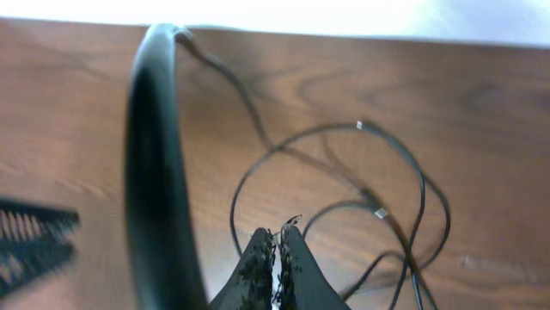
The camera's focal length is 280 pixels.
**Question:** What's nearer the camera in this picture, the spot at pixel (x=315, y=60) or the spot at pixel (x=382, y=194)?
**Answer:** The spot at pixel (x=382, y=194) is closer.

**Question:** How distant is the spot at pixel (x=489, y=160) from the spot at pixel (x=378, y=112)?
**Answer:** They're about 0.156 m apart.

**Question:** The spot at pixel (x=271, y=162) is how far from the camera?
**Answer:** It's 0.439 m away.

**Question:** Which would the camera see as farther away: the spot at pixel (x=21, y=166) or the spot at pixel (x=378, y=112)?
**Answer:** My answer is the spot at pixel (x=21, y=166).

**Question:** Estimate how far from the lens the spot at pixel (x=548, y=194) is.
**Answer:** The spot at pixel (x=548, y=194) sits about 0.345 m away.

**Question:** If I'm looking through this camera, how far away is the spot at pixel (x=489, y=160)?
**Answer:** Around 0.368 m.

